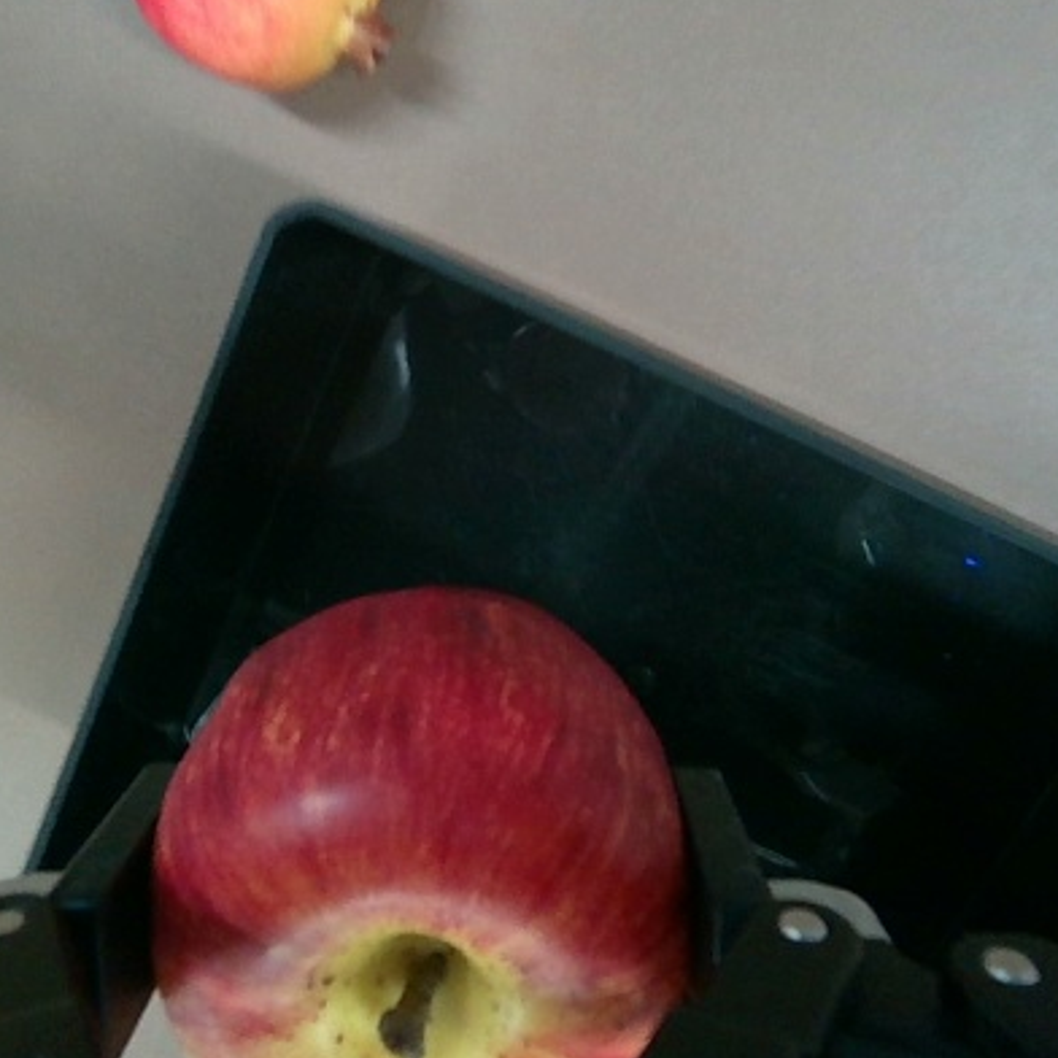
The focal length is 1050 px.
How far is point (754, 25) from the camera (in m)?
0.35
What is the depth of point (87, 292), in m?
0.40
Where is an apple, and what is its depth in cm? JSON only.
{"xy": [422, 829], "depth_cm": 12.0}
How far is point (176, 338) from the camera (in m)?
0.40
